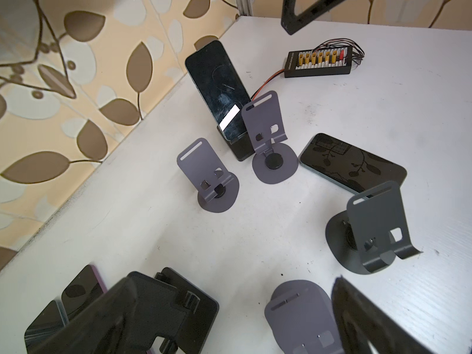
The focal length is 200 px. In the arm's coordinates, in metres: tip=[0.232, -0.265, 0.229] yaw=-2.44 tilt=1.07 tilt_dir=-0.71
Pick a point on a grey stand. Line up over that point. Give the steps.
Grey stand: pixel (298, 309)
Where the gripper would land: (267, 301)
Error right in the picture ≈ 0.028 m
Error up in the picture ≈ -0.007 m
Picture right, in the arm's axes = (cos(yaw), sin(yaw)) = (cos(-2.44), sin(-2.44)) = (-0.764, -0.645)
Picture up, in the arm's axes = (-sin(yaw), cos(yaw)) = (0.645, -0.764)
Move = error right · picture right + error up · picture up = 0.028 · (-0.764, -0.645) + (-0.007) · (0.645, -0.764) = (-0.026, -0.013) m
Target = tip + move = (0.232, -0.265) + (-0.026, -0.013) = (0.206, -0.278) m
Length of the move = √((-0.026)² + (-0.013)²) = 0.029 m
Lined up to begin with (within 0.02 m)? 0.029 ≥ 0.02, so no
